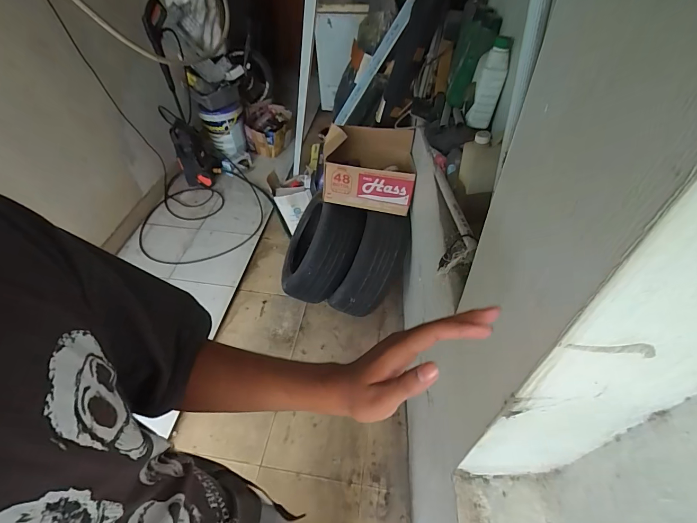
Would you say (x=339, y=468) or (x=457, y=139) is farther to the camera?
(x=339, y=468)

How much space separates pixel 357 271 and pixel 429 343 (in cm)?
111.8

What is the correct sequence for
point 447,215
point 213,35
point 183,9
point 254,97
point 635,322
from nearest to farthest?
point 635,322, point 447,215, point 183,9, point 213,35, point 254,97

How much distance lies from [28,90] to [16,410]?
200.0cm

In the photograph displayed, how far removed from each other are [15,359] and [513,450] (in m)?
0.602

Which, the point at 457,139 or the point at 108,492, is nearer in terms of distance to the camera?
the point at 108,492

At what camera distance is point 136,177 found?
72.72 inches

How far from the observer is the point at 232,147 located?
2.357 m

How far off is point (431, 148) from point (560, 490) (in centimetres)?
78.8

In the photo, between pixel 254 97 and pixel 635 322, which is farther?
pixel 254 97

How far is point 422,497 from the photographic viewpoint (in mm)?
1144

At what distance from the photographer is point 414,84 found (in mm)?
1305

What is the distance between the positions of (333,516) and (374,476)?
0.187 m

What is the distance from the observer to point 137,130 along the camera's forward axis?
74.67 inches

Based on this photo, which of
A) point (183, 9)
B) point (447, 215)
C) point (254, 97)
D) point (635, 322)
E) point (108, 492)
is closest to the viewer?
point (108, 492)

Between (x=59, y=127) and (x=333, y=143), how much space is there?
1366 millimetres

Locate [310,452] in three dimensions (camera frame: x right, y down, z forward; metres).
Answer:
(-0.147, 0.734, 1.344)

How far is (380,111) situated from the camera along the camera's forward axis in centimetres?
148.0

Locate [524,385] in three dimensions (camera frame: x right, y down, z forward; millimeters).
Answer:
(174, 123, 346)

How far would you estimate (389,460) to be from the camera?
131.3 cm

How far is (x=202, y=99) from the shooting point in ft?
6.860

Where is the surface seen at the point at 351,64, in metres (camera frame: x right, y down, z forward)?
(0.017, -0.945, 1.682)

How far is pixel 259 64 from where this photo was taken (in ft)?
7.956
